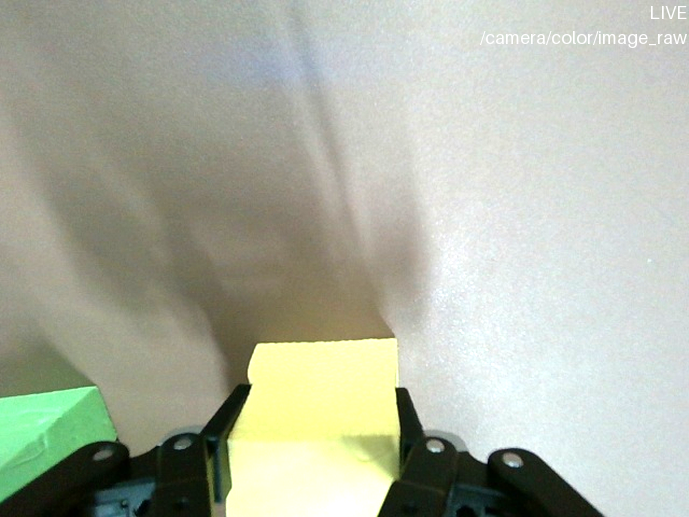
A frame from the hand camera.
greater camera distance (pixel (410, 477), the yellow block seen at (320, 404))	the yellow block seen at (320, 404)
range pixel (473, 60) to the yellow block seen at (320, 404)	4.9 inches
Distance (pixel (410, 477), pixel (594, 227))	4.7 inches
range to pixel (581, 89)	5.6 inches
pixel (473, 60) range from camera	5.6 inches
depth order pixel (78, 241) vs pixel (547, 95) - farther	pixel (78, 241)
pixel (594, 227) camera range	6.2 inches
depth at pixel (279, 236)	6.4 inches
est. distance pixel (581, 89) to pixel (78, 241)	7.8 inches
